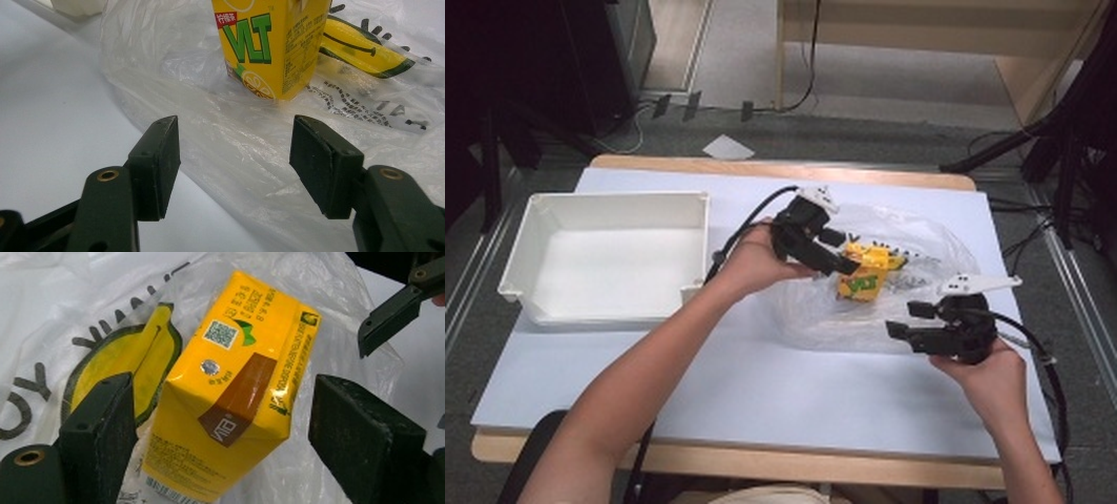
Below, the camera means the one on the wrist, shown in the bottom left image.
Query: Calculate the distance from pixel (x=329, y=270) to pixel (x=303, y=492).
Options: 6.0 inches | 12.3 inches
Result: 6.0 inches
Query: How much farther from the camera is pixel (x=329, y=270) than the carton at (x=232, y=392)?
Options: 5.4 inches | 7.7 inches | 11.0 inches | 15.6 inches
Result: 5.4 inches
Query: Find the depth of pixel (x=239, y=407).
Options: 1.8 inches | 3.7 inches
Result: 3.7 inches
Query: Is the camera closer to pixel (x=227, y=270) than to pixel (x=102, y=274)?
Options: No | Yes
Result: No
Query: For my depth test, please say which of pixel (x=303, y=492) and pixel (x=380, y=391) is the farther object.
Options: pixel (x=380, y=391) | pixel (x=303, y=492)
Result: pixel (x=380, y=391)
